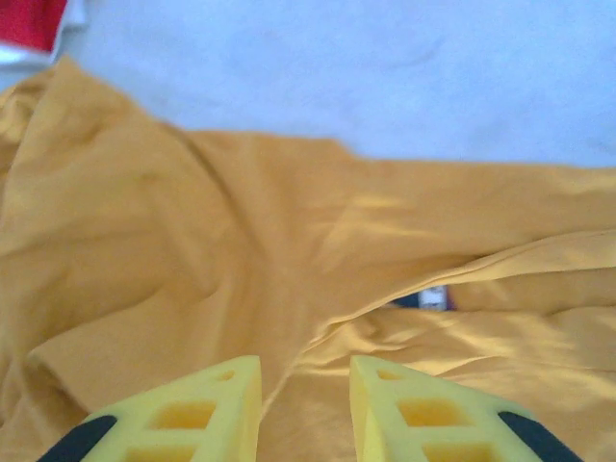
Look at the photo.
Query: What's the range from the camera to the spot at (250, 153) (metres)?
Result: I'd say 0.251 metres.
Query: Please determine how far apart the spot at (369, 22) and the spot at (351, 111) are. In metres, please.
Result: Looks like 0.076 metres.
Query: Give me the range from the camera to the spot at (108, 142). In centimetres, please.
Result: I'd say 20.8 centimetres.
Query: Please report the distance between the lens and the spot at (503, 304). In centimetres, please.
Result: The depth is 27.6 centimetres.
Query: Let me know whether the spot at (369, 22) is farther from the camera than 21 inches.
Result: No.
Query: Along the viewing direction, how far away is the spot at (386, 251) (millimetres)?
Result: Estimated at 256 millimetres.
